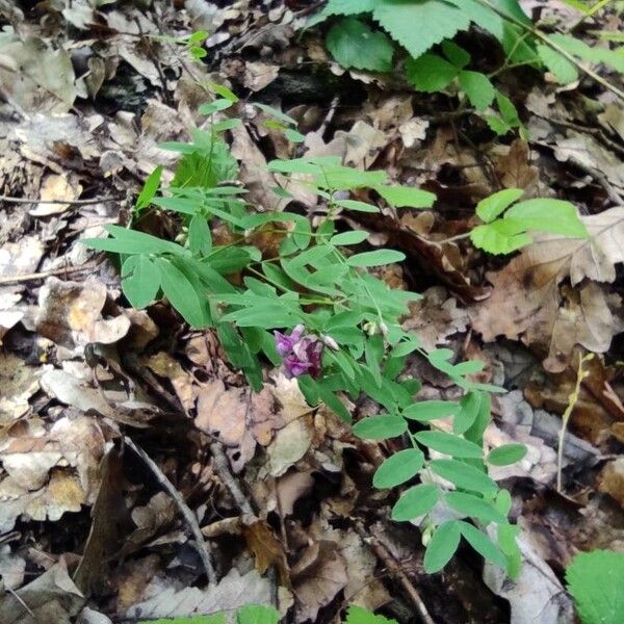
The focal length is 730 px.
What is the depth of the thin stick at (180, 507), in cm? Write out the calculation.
Edge pixels: (129, 437), (216, 582)
Actual span ~ 7.9 cm
Span in pixels = sqrt((216 - 129)**2 + (582 - 437)**2) = 169 px
Depth = focal length * actual span / span in pixels = 730 * 7.9 / 169 = 34.1 cm
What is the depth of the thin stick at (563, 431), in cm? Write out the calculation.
Edge pixels: (588, 353), (556, 489)
Actual span ~ 8.7 cm
Span in pixels = sqrt((588 - 556)**2 + (489 - 353)**2) = 140 px
Depth = focal length * actual span / span in pixels = 730 * 8.7 / 140 = 45.4 cm
